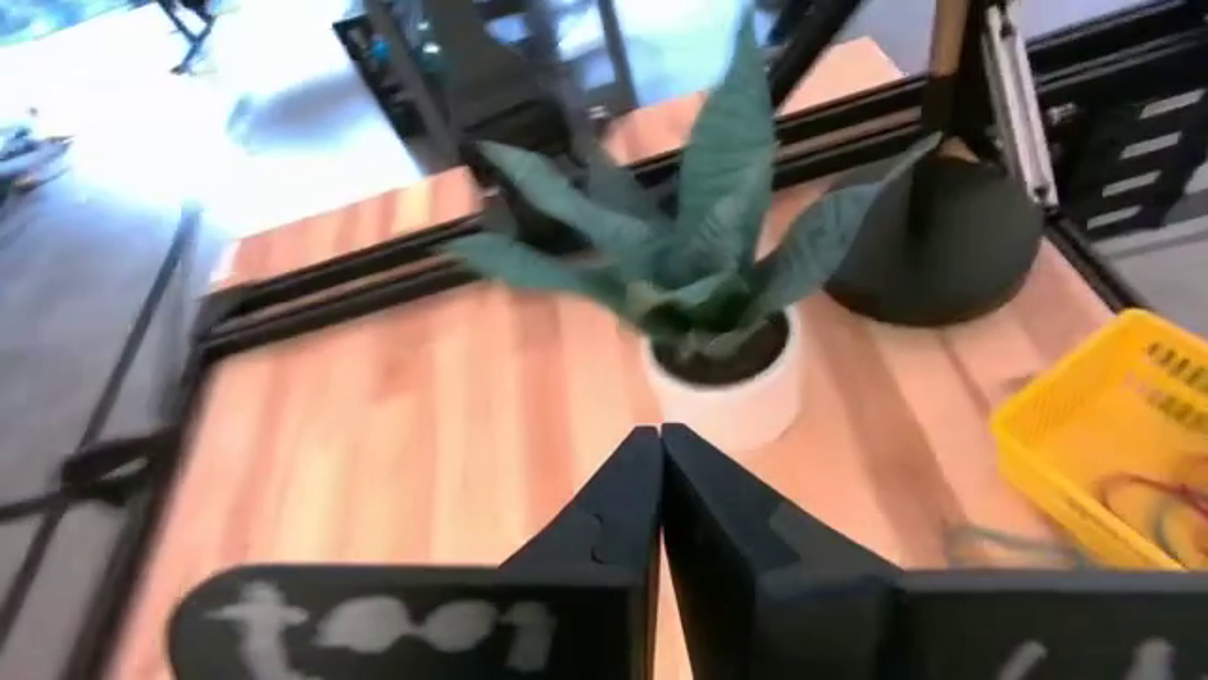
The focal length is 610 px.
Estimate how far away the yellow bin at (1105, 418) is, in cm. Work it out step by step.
Real span ~ 12.6 cm
Opposite edges: (1078, 541), (1124, 311)
Apparent span = sqrt((1124 - 1078)**2 + (541 - 311)**2) = 235 px
Distance = focal length * real span / apparent span = 610 * 12.6 / 235 = 32.7 cm
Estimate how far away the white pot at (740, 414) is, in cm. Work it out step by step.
Real span ~ 8.9 cm
Opposite edges: (659, 402), (799, 373)
Apparent span = sqrt((799 - 659)**2 + (402 - 373)**2) = 143 px
Distance = focal length * real span / apparent span = 610 * 8.9 / 143 = 38.0 cm
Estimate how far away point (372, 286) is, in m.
0.589
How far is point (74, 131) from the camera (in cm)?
364.2
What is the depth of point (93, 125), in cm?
360.9
